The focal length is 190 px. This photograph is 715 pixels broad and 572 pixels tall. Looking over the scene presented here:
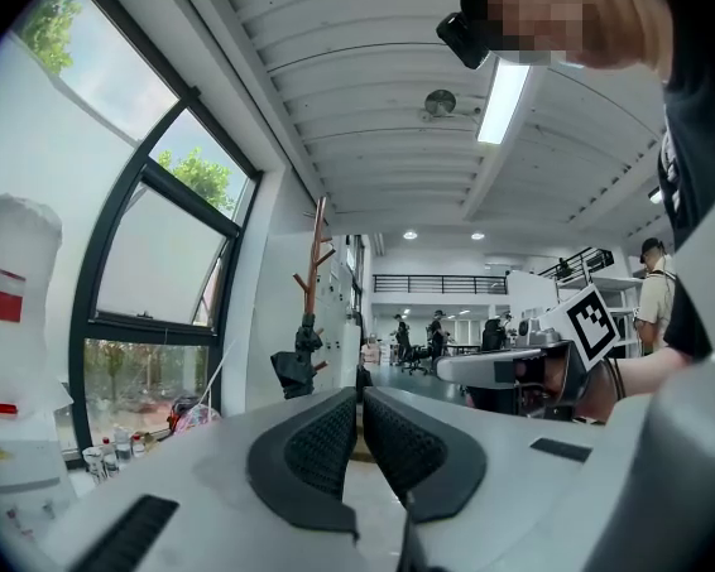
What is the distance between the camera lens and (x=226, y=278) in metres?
1.262

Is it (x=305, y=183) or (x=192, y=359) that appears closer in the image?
(x=192, y=359)

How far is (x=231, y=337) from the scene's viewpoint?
1.179m

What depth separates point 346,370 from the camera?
6.170 feet

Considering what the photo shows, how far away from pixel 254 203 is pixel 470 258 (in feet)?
15.082

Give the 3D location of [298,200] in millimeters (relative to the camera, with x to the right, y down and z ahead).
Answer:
(-602, -894, 1838)

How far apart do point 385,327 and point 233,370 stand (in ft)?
12.425

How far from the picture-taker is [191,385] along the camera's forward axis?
1032mm

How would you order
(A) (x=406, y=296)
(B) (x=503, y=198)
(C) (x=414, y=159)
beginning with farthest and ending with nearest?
(A) (x=406, y=296)
(B) (x=503, y=198)
(C) (x=414, y=159)

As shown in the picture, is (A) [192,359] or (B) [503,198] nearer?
(A) [192,359]

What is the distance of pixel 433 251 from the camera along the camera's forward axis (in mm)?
4469

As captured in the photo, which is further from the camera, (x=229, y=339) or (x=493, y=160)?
(x=493, y=160)

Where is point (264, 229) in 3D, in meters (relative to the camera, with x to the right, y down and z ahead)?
(-0.719, -0.449, 1.370)

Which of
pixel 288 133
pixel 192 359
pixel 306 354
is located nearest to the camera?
pixel 306 354

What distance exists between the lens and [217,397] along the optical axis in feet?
3.465

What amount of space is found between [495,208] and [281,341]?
2989 millimetres

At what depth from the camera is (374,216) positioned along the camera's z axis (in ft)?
8.604

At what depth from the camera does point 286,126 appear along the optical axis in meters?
1.274

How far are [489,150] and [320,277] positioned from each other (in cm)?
193.9

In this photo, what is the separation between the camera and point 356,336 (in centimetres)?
218.1

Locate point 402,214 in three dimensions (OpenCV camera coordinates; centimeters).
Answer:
(61.9, -99.9, 252.9)

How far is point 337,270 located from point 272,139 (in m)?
1.272

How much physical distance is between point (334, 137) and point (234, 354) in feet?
6.618
